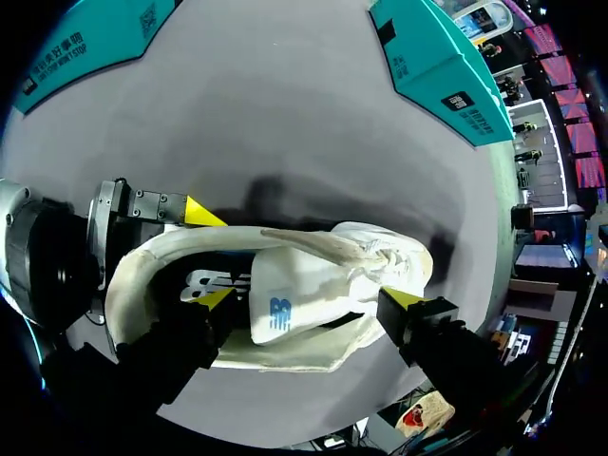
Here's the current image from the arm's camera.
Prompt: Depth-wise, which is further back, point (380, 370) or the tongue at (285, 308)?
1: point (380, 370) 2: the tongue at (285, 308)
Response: 1

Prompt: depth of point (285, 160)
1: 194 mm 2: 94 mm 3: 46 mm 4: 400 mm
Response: 1

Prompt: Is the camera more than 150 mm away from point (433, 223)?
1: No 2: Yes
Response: 2

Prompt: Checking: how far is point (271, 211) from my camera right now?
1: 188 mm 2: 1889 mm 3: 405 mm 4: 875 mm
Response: 1

